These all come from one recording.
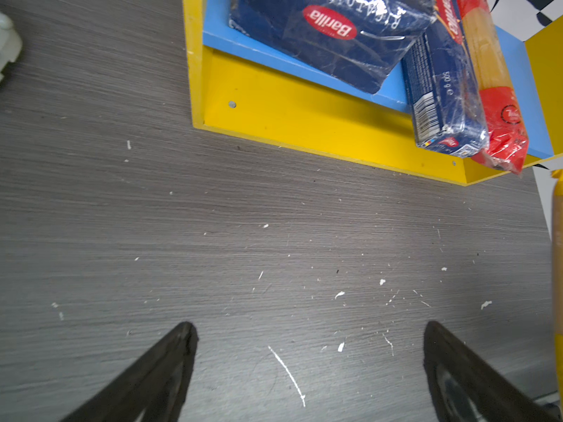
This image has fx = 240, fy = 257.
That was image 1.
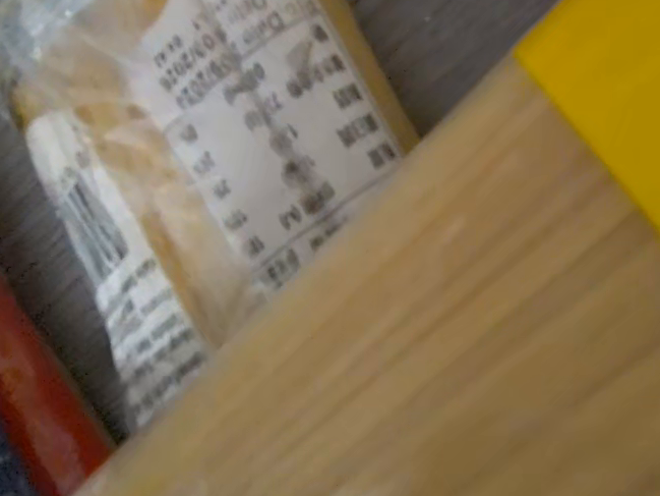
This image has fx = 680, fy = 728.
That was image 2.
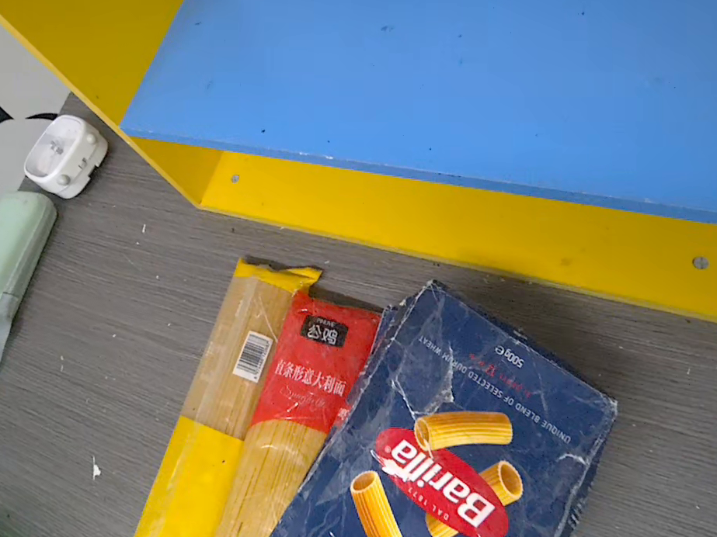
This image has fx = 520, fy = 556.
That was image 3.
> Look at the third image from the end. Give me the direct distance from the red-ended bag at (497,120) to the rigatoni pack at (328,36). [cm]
20.1
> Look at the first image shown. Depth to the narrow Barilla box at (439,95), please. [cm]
19.9
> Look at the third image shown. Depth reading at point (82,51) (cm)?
40.5
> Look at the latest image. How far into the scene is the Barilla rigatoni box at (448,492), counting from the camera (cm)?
31.6
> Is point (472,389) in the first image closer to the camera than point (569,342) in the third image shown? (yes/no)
yes
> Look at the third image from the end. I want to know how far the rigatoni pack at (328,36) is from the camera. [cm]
16.2
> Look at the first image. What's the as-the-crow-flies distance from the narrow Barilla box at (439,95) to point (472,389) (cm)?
21.9
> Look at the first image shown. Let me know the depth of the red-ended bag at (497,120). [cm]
21.9
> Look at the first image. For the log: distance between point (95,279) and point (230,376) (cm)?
16.5
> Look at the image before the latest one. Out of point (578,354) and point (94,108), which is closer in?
point (578,354)
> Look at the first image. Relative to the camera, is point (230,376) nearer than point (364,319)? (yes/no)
yes
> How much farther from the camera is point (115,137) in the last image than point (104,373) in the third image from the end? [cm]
42.0
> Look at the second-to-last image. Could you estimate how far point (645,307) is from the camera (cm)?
7.0
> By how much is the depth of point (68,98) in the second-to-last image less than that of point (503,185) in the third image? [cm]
19.3
